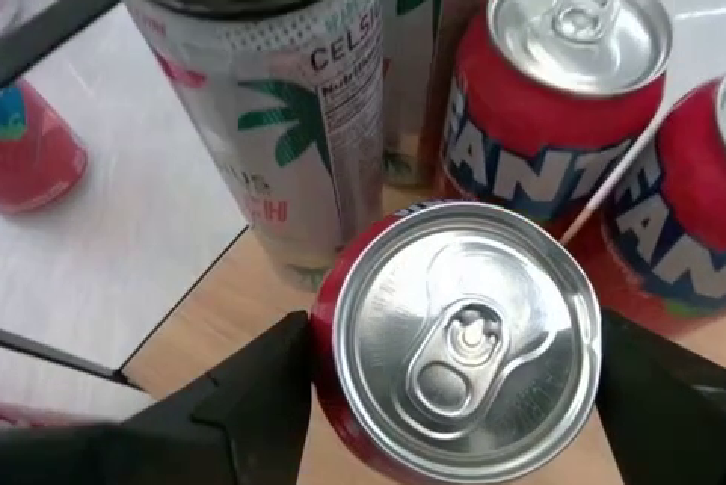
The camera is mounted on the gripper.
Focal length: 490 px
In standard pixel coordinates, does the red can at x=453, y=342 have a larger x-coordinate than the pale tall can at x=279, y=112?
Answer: Yes
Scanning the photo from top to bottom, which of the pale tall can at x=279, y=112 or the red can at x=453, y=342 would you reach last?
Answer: The red can
